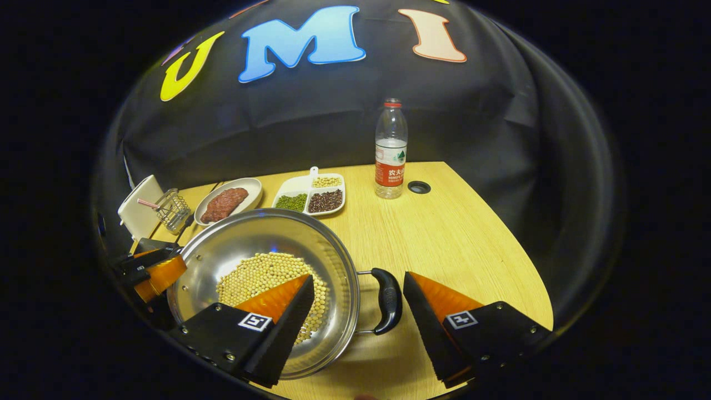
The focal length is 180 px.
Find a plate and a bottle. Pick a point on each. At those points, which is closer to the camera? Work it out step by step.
Plate: at (250, 184), depth ≈ 43.1 cm
Bottle: at (391, 129), depth ≈ 28.2 cm
Depths: 28.2 < 43.1
Closer to the camera: bottle
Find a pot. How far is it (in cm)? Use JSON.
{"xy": [268, 229], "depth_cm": 23.8}
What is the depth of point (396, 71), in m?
0.325
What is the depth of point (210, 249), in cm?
20.3
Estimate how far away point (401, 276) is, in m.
0.218
